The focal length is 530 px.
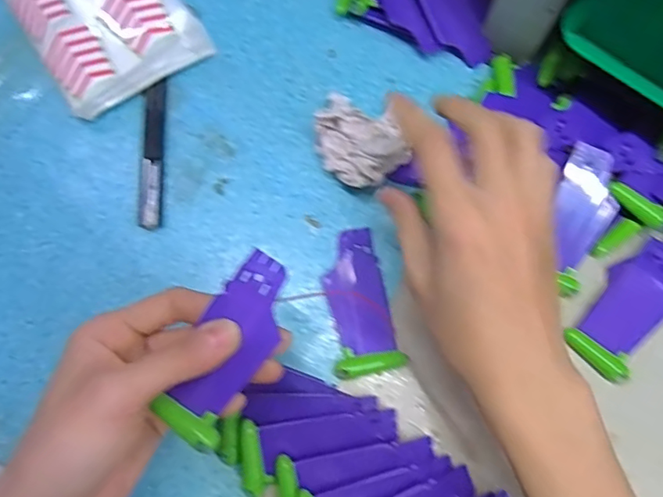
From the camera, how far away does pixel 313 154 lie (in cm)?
35.9

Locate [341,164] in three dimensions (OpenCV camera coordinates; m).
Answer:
(0.006, -0.054, 0.339)

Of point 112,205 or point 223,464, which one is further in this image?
point 112,205

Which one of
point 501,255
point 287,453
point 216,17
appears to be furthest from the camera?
point 216,17

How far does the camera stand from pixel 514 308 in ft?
0.749

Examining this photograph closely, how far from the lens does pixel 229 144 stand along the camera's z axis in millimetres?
365

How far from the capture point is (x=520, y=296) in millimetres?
229

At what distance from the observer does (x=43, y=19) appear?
1.172 ft

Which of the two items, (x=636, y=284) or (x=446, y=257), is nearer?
(x=446, y=257)

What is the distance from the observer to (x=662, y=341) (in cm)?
32.4

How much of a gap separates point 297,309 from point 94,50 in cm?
21.7

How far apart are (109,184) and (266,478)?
0.696ft

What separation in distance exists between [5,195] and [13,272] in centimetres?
5.3

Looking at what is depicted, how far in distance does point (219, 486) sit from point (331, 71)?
0.281 meters

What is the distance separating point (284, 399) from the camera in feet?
1.004

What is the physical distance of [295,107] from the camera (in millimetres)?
371

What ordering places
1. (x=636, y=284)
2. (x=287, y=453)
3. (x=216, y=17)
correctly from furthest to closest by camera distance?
(x=216, y=17)
(x=636, y=284)
(x=287, y=453)

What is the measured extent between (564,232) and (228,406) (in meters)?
0.228

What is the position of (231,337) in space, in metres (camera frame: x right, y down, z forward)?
(-0.046, 0.041, 0.244)

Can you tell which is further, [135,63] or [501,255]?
[135,63]

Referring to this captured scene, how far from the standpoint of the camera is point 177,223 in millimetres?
349

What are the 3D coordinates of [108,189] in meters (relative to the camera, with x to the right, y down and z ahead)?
(-0.148, -0.039, 0.352)

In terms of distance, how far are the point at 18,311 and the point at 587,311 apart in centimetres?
35.8
